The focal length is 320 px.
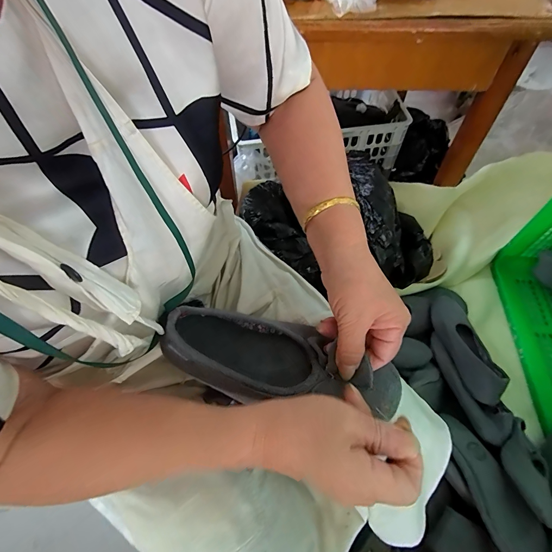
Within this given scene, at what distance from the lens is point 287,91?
11.99 inches

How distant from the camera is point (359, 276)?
0.28 meters

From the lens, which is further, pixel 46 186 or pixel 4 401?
pixel 4 401

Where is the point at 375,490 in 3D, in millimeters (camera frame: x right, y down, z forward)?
(65, 141, 209)

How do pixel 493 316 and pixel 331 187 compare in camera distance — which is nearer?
pixel 331 187

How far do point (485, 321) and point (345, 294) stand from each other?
0.78m

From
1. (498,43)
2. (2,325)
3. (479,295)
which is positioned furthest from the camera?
(479,295)

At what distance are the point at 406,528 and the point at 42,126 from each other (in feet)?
1.46

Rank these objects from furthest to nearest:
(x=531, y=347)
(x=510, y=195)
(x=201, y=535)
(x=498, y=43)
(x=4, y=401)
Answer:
1. (x=510, y=195)
2. (x=531, y=347)
3. (x=498, y=43)
4. (x=201, y=535)
5. (x=4, y=401)

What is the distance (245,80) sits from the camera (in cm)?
28.8

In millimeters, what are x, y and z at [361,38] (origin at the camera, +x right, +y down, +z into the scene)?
(139, -388, 523)

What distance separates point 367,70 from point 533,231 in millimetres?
608

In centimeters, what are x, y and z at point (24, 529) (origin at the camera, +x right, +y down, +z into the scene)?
(-53.4, 54.0, 68.0)

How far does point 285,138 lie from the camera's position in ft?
1.05

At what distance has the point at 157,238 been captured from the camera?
242mm

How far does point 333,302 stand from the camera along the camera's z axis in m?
0.29

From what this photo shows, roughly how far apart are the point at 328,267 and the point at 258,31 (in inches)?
7.91

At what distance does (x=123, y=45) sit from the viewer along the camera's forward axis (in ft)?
0.57

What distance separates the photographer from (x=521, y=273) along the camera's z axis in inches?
33.63

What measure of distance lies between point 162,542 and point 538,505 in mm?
547

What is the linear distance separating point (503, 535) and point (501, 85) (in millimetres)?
762

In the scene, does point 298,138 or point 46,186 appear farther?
point 298,138

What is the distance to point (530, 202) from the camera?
3.296 feet
